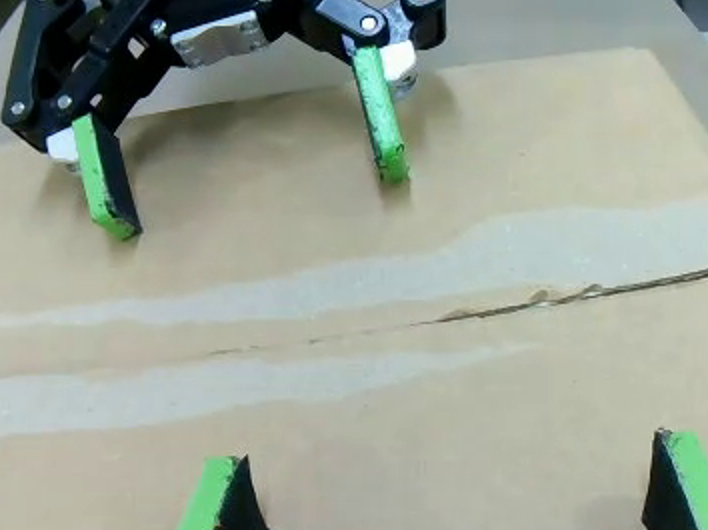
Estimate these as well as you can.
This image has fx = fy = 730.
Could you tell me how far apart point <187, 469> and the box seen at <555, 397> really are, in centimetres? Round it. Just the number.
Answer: 9
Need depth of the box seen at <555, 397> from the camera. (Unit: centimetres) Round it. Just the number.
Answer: 17
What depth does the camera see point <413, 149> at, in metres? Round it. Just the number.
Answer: 0.24
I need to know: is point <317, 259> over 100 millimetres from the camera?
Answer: yes
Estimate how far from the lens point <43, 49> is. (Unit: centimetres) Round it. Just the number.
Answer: 24
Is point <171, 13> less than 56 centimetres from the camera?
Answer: yes
